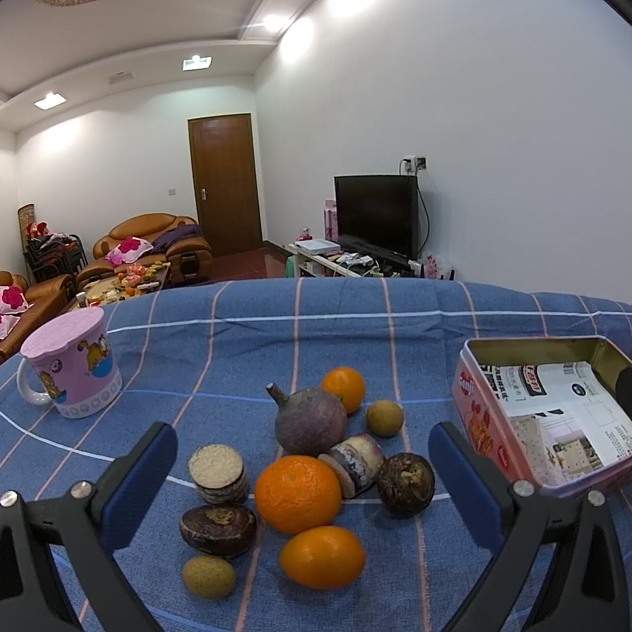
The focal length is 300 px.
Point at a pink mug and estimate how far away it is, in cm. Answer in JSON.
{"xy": [69, 354], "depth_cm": 21.2}
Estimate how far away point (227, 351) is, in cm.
30.3
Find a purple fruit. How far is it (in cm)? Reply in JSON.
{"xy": [311, 418], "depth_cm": 17.9}
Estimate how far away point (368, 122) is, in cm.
160.7
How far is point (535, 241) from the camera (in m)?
0.901
